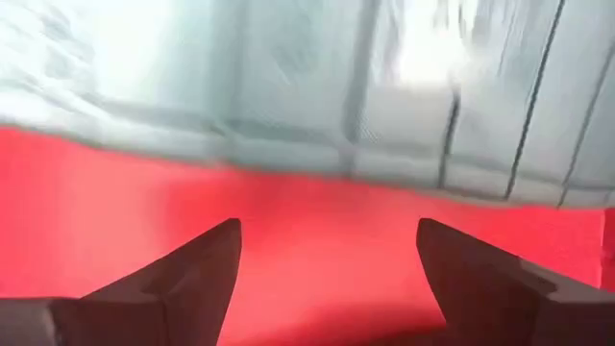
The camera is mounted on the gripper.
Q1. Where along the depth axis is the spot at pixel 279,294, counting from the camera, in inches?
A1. 6.0

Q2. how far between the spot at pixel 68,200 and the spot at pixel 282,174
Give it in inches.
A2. 3.8

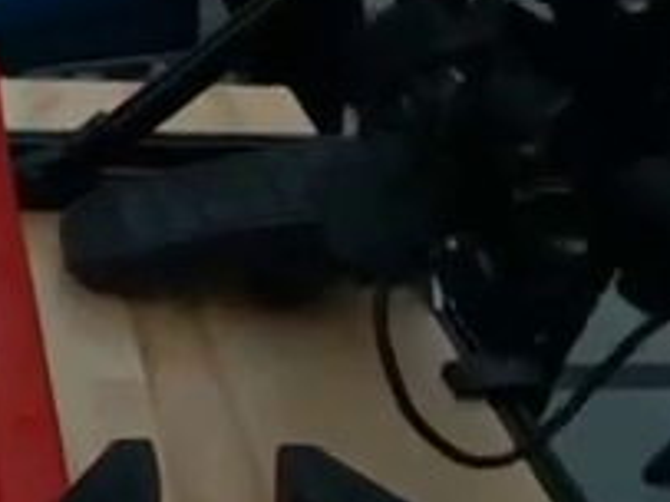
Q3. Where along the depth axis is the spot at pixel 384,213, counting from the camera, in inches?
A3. 20.8

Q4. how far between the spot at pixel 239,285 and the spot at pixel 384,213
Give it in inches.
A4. 6.7

